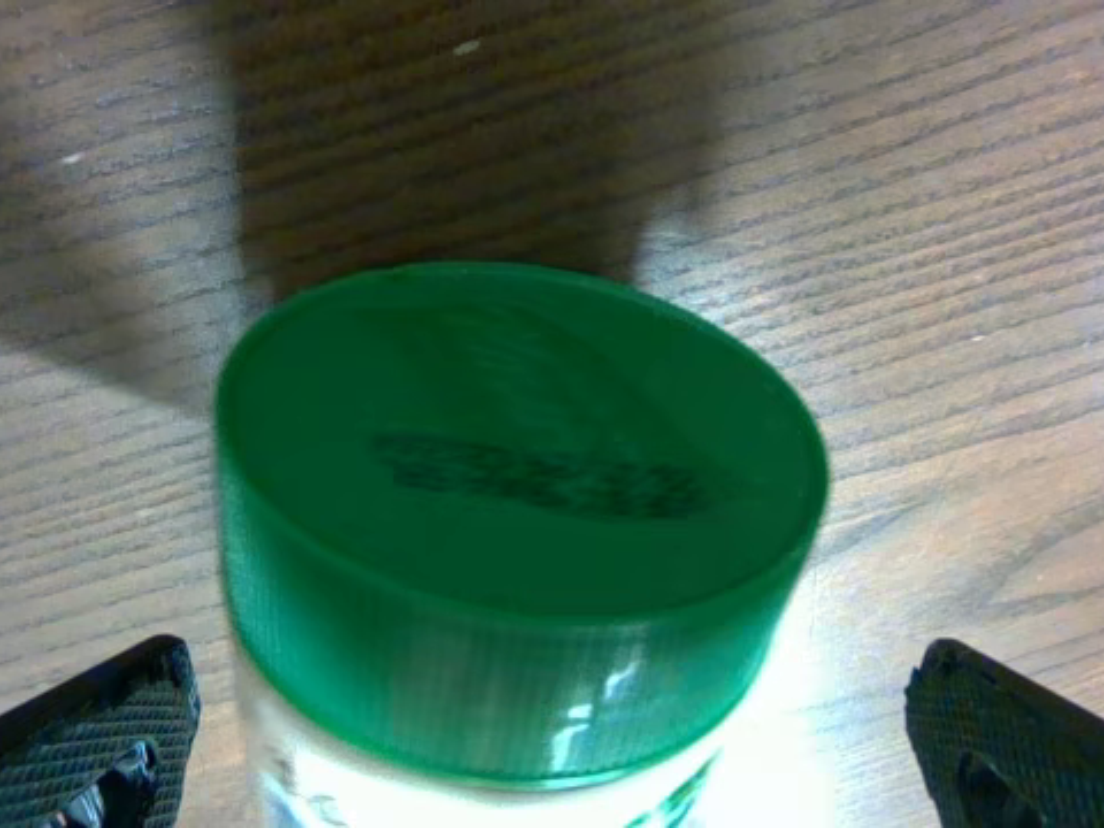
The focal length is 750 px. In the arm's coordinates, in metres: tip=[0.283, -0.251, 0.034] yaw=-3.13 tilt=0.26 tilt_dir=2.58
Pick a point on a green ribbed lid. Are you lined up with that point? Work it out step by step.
Green ribbed lid: at (445, 608)
Spot straight below the gripper: (487, 468)
Gap right in the image ≈ -0.011 m
Gap up in the image ≈ 0.029 m (as if seen from straight overhead; perspective puts the point's pixel below the landing spot)
Image right, in the arm's axes = (cos(yaw), sin(yaw)) = (cos(-3.13), sin(-3.13)) = (-1.000, -0.012)
Image up, in the arm's axes = (-sin(yaw), cos(yaw)) = (0.012, -1.000)
Move = gap right × image right + gap up × image up = -0.011 × (-1.000, -0.012) + 0.029 × (0.012, -1.000) = (0.011, -0.029) m
Goal = tip + move = (0.283, -0.251) + (0.011, -0.029) = (0.294, -0.280) m
Length of the move = √(0.011² + (-0.029)²) = 0.031 m
Lined up (within 0.02 m)? 0.031 ≥ 0.02, so no
